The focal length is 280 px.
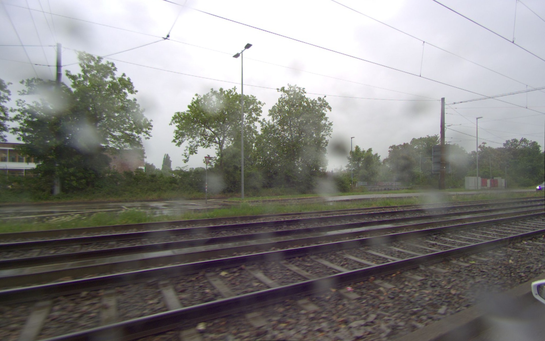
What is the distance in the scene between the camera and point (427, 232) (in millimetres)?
7290

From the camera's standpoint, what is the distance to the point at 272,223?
8.69 m

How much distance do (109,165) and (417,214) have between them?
2585cm

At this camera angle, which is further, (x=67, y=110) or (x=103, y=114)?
(x=103, y=114)

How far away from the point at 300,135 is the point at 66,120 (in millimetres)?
25610

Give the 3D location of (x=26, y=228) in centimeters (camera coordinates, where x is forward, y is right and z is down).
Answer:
(707, -628, 136)

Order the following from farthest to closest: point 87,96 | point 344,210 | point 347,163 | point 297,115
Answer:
1. point 347,163
2. point 297,115
3. point 87,96
4. point 344,210

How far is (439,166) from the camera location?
34.8 meters

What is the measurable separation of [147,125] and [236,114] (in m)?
7.78

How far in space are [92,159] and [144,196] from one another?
16.4ft

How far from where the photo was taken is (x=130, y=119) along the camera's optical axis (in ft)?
76.8

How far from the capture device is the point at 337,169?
148ft

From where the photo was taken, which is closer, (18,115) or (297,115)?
(18,115)

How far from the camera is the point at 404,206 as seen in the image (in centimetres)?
1325

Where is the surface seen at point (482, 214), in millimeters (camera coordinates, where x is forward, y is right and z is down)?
(10505, 7823, 1509)

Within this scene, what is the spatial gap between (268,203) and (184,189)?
18859 mm

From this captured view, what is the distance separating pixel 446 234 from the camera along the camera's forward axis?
7180 millimetres

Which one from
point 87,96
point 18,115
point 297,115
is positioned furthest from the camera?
point 297,115

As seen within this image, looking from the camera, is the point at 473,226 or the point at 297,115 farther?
the point at 297,115

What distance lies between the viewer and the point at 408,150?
60553 millimetres

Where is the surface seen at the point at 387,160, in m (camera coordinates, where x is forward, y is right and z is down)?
(62.50, 25.28, -2.68)

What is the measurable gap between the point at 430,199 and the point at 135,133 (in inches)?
967

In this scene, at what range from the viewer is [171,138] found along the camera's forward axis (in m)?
28.7
